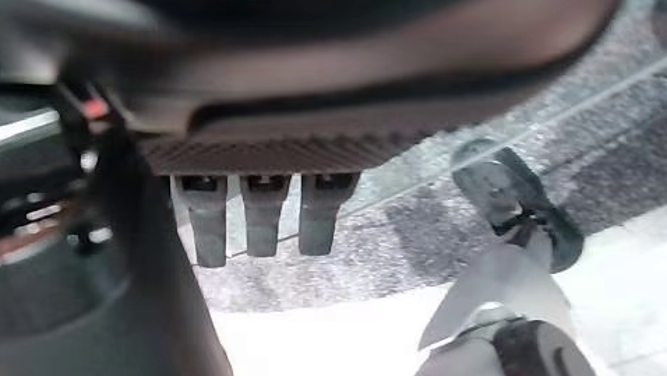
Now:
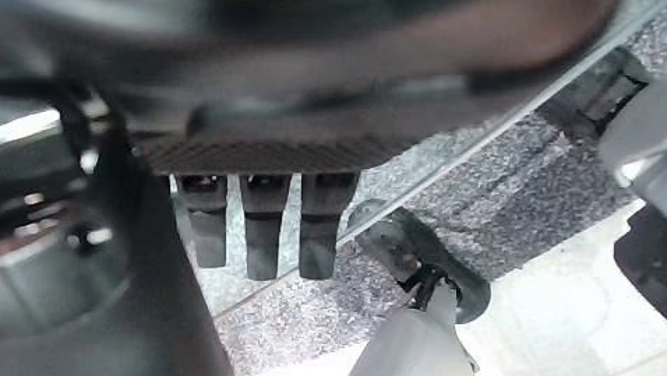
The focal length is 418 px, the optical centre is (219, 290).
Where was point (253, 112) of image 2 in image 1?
moved
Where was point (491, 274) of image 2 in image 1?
[589, 229]
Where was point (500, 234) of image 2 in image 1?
[608, 188]
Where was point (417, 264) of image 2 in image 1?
[517, 209]
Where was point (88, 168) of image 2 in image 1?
on the gripper
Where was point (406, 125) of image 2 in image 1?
on the gripper
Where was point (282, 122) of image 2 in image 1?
on the gripper
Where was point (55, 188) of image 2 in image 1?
on the gripper
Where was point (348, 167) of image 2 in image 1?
on the gripper
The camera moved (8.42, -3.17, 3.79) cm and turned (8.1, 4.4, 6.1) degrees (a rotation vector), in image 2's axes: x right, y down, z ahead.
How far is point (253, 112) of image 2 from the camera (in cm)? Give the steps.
Same point in image 1: it moved, so can't triangulate
Estimated depth ≈ 6.2 cm
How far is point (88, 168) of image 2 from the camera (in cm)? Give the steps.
Same point in image 1: it moves with the camera, so can't triangulate
Estimated depth ≈ 5.9 cm
